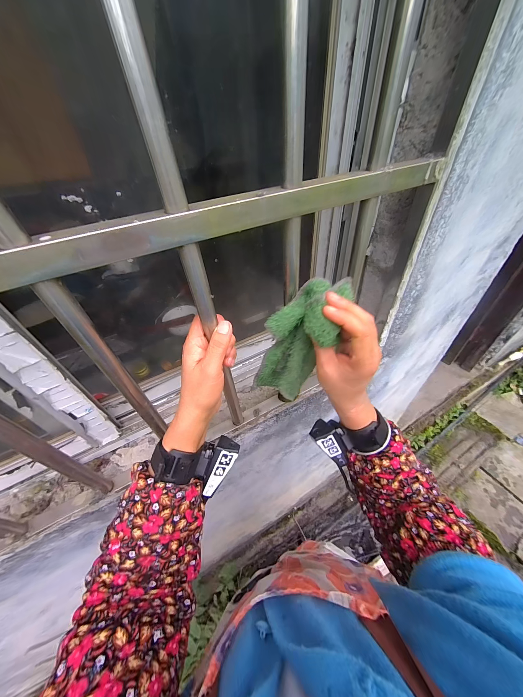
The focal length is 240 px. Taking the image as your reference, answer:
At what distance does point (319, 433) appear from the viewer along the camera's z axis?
0.318m

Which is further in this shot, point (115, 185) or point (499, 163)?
point (499, 163)

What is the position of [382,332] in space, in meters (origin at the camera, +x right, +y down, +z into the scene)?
(0.241, -0.032, 0.477)

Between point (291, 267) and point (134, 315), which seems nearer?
point (291, 267)

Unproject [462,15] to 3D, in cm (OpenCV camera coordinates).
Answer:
(20.3, -33.6, 24.1)

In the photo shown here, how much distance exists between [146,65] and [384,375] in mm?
683

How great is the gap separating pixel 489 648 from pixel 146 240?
1.156 feet

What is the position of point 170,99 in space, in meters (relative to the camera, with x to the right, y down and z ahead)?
(-0.093, -0.255, 0.245)

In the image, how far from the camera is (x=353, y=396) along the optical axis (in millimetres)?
276

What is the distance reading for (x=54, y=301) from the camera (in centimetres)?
18.3

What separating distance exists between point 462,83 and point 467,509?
5.662 feet

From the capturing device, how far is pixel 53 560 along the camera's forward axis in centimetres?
39.3

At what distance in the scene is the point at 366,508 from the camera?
342 millimetres

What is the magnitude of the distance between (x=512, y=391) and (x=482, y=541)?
2.009 m

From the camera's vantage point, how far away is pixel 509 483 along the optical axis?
130.2 centimetres

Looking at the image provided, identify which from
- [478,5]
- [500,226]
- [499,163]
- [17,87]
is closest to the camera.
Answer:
[478,5]

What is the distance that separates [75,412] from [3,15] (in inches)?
17.83

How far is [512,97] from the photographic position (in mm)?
275

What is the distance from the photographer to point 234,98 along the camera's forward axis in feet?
0.856

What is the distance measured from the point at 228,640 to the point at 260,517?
0.821m

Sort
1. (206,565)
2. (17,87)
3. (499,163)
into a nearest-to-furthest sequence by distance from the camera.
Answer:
1. (17,87)
2. (499,163)
3. (206,565)

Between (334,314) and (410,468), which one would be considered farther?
(410,468)

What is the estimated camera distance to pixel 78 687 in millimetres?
178
